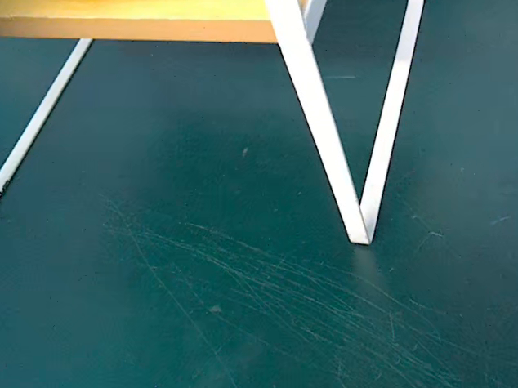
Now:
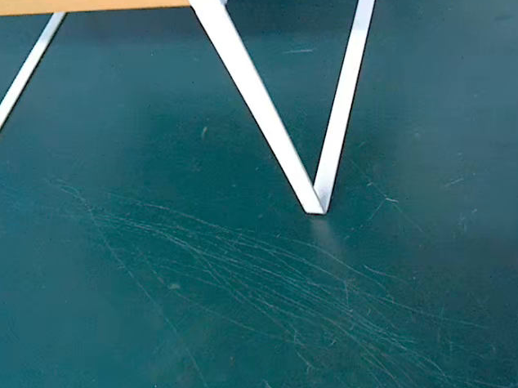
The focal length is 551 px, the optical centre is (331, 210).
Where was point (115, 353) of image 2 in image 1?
[155, 374]
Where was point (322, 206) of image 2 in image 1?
[367, 236]
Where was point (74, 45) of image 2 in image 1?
[109, 59]
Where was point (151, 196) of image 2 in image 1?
[191, 216]
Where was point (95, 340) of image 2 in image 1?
[134, 360]
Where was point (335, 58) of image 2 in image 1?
[378, 87]
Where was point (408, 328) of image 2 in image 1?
[455, 366]
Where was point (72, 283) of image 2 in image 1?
[110, 300]
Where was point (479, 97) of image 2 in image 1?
out of view
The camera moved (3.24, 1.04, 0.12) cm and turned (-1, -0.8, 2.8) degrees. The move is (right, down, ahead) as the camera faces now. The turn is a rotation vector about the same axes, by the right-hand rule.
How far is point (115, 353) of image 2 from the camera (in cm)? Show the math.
Match in image 1: (155, 374)
Lens distortion: small, but non-square pixels can throw off triangulation
Depth by eye ≈ 31.9 cm
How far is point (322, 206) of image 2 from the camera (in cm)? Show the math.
Match in image 1: (367, 236)
Lens distortion: small
Without the rotation = (367, 236) rotated by (1, 0.8, -2.8) degrees = (376, 224)
Disparity in x = 376 - 322 = 54 px
Pixels from centre = 376 - 331 = 45 px
Depth = (focal length × move right - pixels from centre × move ahead) / disparity = (551 × 3.24 - 45 × 0.12) / 54 = (1785.24 - 5.4) / 54 = 1779.84 / 54 = 33.0 cm
